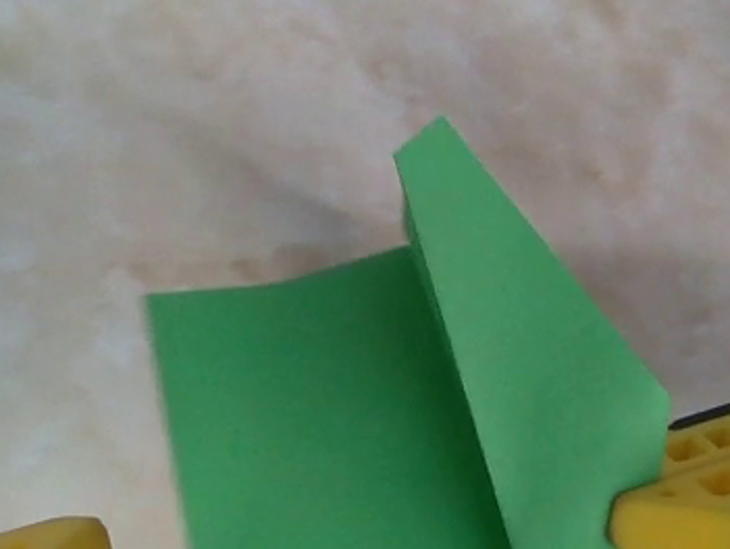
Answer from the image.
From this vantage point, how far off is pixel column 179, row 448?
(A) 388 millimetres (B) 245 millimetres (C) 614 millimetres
(B) 245 millimetres

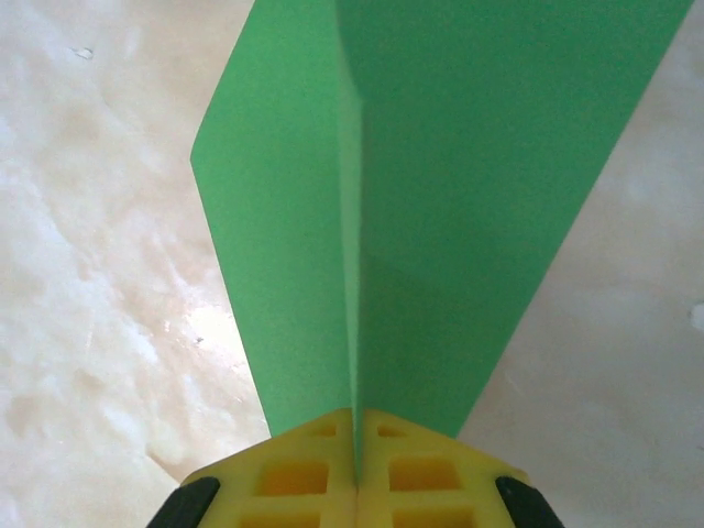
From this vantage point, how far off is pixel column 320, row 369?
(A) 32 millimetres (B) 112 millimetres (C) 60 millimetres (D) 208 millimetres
(B) 112 millimetres

